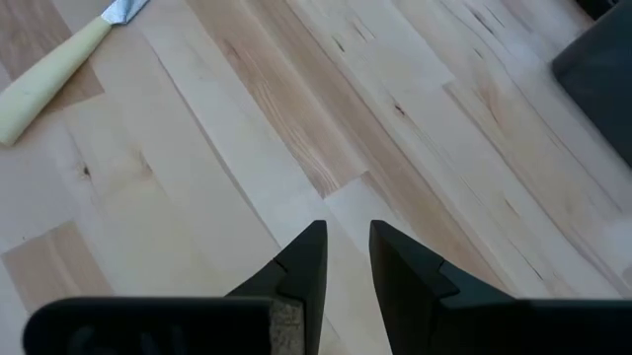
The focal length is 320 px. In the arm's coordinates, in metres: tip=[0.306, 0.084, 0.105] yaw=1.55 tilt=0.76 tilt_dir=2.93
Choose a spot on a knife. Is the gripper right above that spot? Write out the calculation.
Knife: at (30, 93)
Where the gripper would land: (307, 267)
Offset right in the image ~ -0.187 m
Offset up in the image ~ 0.102 m
Image right, in the arm's axes = (cos(yaw), sin(yaw)) = (cos(1.55), sin(1.55)) = (0.021, 1.000)
Image up, in the arm's axes = (-sin(yaw), cos(yaw)) = (-1.000, 0.021)
Move = offset right * image right + offset up * image up = -0.187 * (0.021, 1.000) + 0.102 * (-1.000, 0.021) = (-0.106, -0.185) m
New position = tip + move = (0.306, 0.084) + (-0.106, -0.185) = (0.200, -0.101) m
Length of the move = sqrt((-0.106)**2 + (-0.185)**2) = 0.213 m
Lined up (within 0.02 m)? 0.213 >= 0.02, so no
